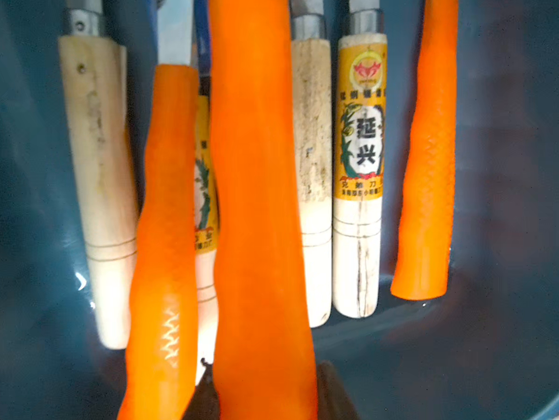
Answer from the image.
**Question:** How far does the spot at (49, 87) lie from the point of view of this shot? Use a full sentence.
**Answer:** Measured from the camera, the spot at (49, 87) is 12.9 centimeters away.

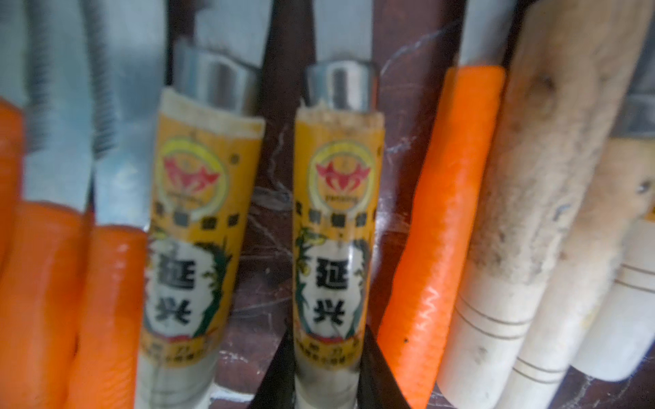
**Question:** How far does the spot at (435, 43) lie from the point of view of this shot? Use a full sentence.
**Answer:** Measured from the camera, the spot at (435, 43) is 5.7 centimeters away.

